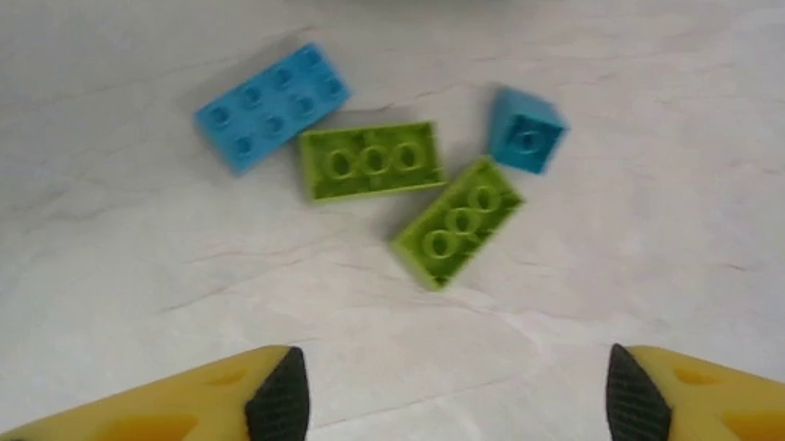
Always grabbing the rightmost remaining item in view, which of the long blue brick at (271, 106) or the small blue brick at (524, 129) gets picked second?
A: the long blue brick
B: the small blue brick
A
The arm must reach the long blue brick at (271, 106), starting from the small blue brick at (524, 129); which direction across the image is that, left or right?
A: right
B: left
B
